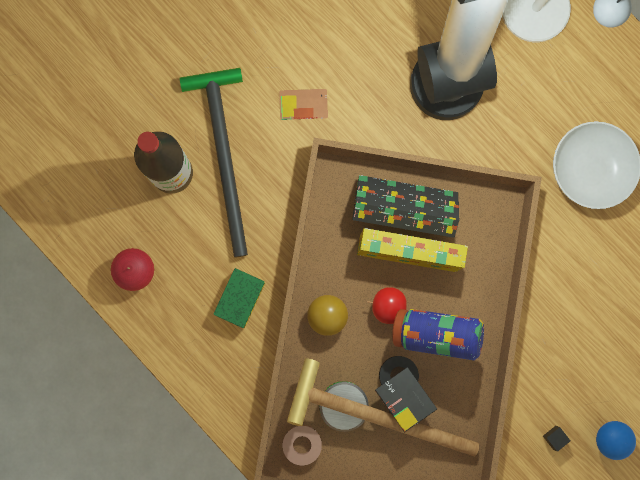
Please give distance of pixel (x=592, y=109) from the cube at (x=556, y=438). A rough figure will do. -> About 0.6 m
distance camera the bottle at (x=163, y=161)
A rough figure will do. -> About 1.6 m
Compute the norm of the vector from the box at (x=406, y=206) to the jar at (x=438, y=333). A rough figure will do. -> About 0.2 m
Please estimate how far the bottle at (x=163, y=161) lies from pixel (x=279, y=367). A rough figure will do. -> About 0.4 m
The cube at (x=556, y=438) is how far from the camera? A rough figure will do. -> About 1.8 m
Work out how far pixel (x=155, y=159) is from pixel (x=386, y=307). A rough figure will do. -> About 0.5 m
